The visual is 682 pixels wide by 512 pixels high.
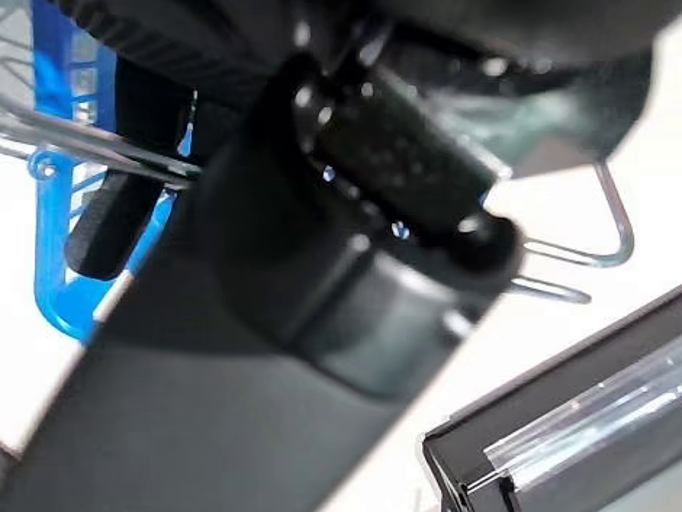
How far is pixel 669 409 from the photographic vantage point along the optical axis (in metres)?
0.825

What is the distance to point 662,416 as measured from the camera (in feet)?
2.707

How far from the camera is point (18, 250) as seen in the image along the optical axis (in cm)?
52.1

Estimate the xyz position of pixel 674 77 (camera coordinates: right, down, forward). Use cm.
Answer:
(52.9, -28.4, 73.5)

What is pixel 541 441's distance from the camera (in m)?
0.812

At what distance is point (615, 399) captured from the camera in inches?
32.66

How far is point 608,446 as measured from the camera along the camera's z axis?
0.810 m

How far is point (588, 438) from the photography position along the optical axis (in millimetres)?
806

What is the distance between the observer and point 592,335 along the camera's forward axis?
95.1 cm

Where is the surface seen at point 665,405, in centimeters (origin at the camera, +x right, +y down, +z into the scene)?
(58.7, 27.3, 82.1)

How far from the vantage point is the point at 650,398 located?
32.45 inches
